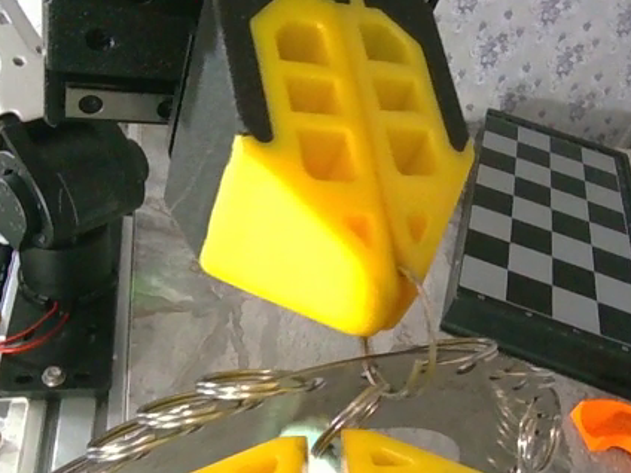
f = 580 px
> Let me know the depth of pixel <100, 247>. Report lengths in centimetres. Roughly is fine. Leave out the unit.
40
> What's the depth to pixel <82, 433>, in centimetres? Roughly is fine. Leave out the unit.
36
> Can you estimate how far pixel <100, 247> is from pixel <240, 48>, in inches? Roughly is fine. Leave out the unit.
13
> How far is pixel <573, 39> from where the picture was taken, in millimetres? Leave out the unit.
749
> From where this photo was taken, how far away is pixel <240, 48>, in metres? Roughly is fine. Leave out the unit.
0.10
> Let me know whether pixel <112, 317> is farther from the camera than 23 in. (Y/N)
N
